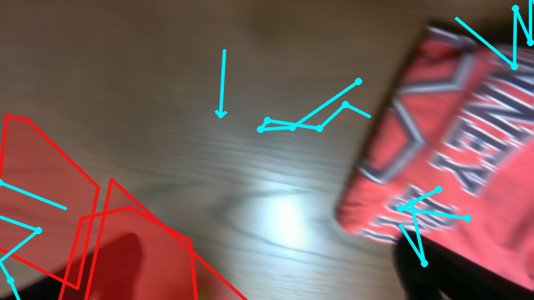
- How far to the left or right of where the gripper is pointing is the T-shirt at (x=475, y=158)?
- Something like 15.1 cm right.
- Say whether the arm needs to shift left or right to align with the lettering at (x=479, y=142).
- My answer: right.
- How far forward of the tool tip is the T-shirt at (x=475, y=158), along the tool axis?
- Still 10.2 cm.
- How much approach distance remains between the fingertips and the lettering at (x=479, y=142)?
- Around 10.4 cm forward.
